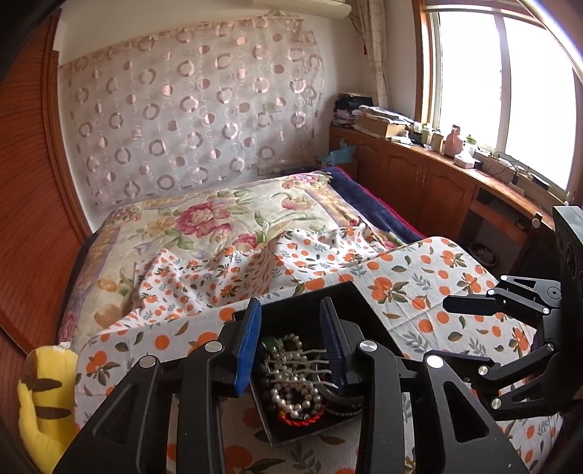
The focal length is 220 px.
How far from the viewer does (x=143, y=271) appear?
679 mm

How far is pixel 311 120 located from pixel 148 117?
1456 mm

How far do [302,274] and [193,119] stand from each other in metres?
1.69

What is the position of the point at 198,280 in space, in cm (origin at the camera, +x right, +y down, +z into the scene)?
(-29.0, 10.1, 65.1)

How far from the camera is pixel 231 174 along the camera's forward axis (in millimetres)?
1907

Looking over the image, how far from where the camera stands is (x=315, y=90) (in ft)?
5.55

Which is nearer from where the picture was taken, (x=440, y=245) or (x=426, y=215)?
(x=440, y=245)

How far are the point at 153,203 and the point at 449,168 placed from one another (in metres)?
1.74

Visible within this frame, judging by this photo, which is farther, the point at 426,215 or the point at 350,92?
the point at 350,92

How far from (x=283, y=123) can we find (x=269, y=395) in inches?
80.68

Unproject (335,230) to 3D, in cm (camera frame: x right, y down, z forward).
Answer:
(16.5, -6.5, 81.8)

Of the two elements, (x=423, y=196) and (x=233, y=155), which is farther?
(x=233, y=155)

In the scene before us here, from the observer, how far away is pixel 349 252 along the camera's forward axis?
742 mm

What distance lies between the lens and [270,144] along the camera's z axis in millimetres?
1875

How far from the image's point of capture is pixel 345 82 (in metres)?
1.73

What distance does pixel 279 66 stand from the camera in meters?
1.45

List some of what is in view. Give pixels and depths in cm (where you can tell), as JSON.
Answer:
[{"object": "yellow plush toy", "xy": [40, 401]}, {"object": "floral bedspread", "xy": [219, 219], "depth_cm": 97.2}, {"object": "box", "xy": [364, 310], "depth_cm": 20.9}]

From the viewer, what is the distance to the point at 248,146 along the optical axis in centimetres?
181.8
